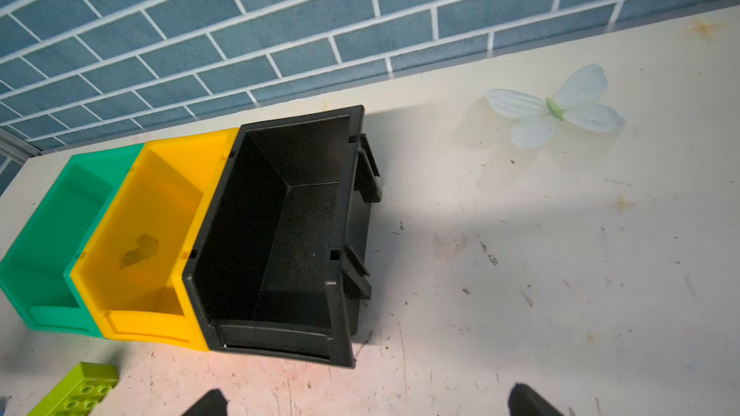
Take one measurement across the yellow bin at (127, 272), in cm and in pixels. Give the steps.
Physical span: about 18.3 cm
Edge pixels: (135, 340), (163, 139)
Span in pixels = sqrt((163 - 135)^2 + (340 - 139)^2) = 203 px
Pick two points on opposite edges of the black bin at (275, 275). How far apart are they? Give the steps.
Physical span: about 18.4 cm
Edge pixels: (268, 354), (297, 117)
Span in pixels = sqrt((297 - 268)^2 + (354 - 117)^2) = 239 px
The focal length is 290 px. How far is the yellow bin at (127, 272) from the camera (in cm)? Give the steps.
Depth = focal length * physical span / span in pixels = 290 * 18.3 / 203 = 26.1 cm
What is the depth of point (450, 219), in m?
0.26
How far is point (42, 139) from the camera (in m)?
0.58
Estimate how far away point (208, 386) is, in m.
0.25
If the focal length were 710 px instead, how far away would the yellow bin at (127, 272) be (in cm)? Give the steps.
Depth = focal length * physical span / span in pixels = 710 * 18.3 / 203 = 64.0 cm
